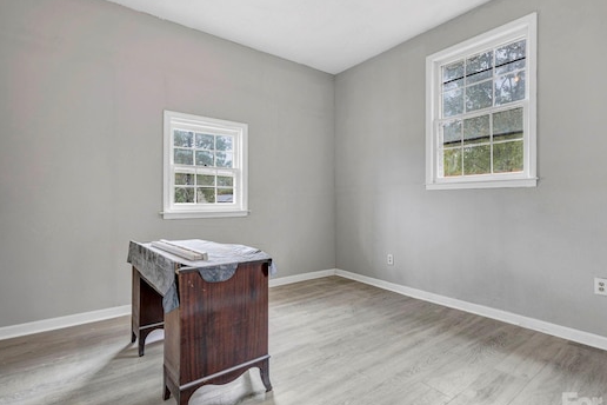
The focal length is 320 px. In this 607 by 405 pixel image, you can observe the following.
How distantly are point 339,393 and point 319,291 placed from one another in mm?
2039

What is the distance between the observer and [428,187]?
137 inches

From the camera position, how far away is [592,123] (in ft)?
7.89

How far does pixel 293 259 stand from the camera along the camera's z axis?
4284 millimetres

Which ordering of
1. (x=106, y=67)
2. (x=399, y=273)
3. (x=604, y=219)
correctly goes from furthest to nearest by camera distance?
(x=399, y=273), (x=106, y=67), (x=604, y=219)

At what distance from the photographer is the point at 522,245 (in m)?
2.76

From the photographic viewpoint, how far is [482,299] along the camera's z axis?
3.02m

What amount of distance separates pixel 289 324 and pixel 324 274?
180 centimetres

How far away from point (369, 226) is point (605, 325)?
2.39 m

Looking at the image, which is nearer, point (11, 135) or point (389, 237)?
point (11, 135)

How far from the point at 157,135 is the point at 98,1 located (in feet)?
4.13

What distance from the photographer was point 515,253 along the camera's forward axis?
280 centimetres

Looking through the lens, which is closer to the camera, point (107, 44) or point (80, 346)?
point (80, 346)

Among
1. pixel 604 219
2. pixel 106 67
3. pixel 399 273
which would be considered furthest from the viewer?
pixel 399 273

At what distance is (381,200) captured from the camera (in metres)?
4.04

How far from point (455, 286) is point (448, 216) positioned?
2.37ft

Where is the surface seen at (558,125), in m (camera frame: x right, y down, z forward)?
(2.05, -0.61, 2.57)

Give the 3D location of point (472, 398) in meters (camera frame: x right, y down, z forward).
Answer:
(0.93, 1.09, 1.74)

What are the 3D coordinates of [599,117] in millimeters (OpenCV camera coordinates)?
(2197, -628, 2376)

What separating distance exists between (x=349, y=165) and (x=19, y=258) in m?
3.64

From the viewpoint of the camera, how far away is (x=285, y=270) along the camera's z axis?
420 cm

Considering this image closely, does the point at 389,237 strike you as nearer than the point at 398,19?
No

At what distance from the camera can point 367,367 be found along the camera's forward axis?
6.80ft
